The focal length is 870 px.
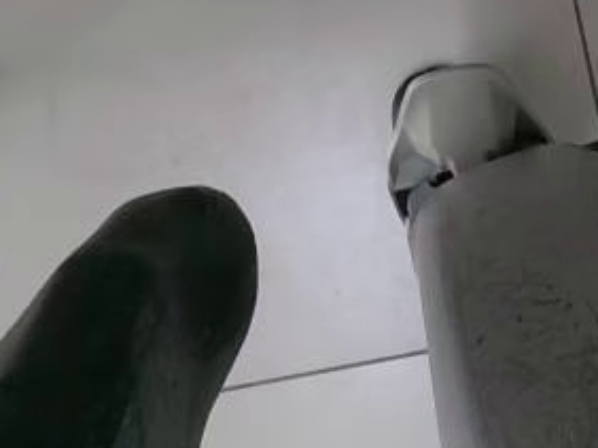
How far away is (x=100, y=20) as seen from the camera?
62.9cm

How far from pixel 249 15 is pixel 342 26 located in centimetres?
6.8

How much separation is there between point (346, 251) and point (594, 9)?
0.806 feet

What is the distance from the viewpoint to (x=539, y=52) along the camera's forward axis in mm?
576

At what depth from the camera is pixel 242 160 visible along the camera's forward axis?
632 millimetres

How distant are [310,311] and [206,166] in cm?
13.2

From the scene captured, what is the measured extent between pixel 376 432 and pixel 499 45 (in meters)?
0.303

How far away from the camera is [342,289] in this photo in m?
0.638

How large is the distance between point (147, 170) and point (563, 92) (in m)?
0.309

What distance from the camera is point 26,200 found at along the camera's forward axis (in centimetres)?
66.9

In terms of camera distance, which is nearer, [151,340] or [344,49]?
[151,340]

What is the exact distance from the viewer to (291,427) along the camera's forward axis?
673 millimetres

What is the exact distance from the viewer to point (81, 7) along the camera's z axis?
0.629 metres

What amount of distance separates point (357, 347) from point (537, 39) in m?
0.260

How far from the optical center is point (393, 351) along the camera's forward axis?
0.640m

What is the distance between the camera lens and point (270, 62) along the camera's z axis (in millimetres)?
612

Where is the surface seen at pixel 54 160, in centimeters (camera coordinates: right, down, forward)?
(-18.5, -4.9, 65.8)

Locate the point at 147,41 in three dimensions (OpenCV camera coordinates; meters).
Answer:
(-0.111, -0.134, 0.626)

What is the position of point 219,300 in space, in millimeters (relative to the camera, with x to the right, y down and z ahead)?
(-8, 8, 93)

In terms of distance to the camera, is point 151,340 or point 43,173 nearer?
point 151,340
